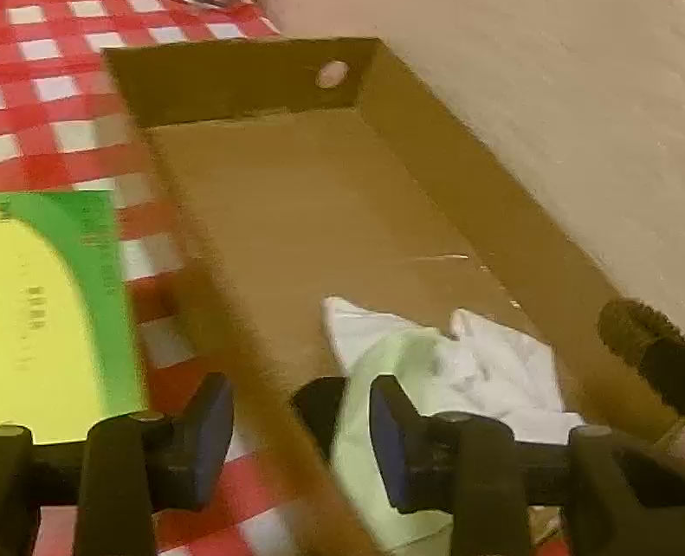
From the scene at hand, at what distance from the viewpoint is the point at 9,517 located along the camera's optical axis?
70 millimetres

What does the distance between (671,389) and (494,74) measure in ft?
0.821

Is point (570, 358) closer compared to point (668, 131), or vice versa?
point (668, 131)

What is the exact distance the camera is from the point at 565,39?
34.3 cm

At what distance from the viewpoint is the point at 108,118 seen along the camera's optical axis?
1.152 feet

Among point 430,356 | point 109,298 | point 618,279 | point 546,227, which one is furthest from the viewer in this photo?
point 546,227

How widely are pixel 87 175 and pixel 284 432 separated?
21.6 centimetres

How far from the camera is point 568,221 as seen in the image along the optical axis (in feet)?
1.220

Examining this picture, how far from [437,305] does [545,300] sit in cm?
6.9

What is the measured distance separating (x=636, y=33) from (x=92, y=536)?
34.2cm

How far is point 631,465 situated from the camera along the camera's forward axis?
85mm

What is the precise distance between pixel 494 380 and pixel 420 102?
0.705 ft

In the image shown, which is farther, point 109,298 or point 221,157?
point 221,157

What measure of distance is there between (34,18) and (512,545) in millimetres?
527

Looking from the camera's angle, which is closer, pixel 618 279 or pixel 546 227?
pixel 618 279

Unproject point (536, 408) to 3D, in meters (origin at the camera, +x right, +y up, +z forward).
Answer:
(0.098, -0.066, 0.312)

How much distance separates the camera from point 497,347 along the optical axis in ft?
1.125

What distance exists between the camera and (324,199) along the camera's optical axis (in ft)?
1.365

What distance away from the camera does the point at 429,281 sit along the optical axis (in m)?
0.399

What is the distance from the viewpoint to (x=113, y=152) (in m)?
0.354

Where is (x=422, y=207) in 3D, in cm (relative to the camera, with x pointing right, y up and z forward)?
(5.5, 4.8, 44.3)

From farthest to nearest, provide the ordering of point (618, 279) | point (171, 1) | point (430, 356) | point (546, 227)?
1. point (171, 1)
2. point (546, 227)
3. point (618, 279)
4. point (430, 356)

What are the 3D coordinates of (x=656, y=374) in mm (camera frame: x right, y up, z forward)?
(116, -37, 218)
